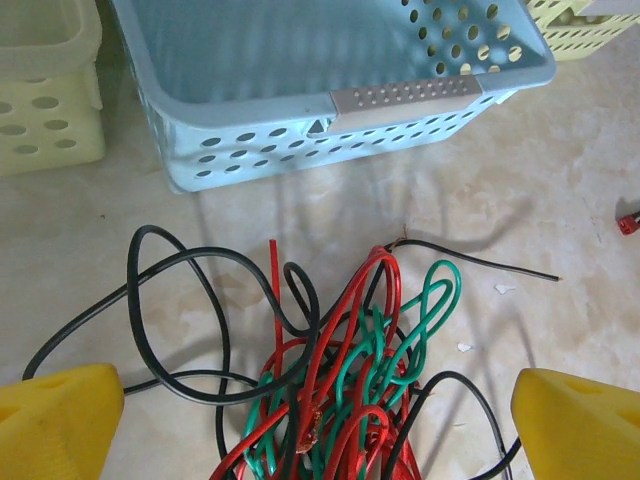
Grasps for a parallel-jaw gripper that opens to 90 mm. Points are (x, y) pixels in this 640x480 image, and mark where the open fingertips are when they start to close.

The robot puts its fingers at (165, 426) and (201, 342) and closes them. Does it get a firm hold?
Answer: Yes

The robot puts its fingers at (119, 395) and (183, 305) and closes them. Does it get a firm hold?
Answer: Yes

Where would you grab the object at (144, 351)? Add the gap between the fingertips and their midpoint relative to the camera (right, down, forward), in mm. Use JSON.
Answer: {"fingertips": [[148, 417], [198, 348]], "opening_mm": 28, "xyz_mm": [-51, 51, 143]}

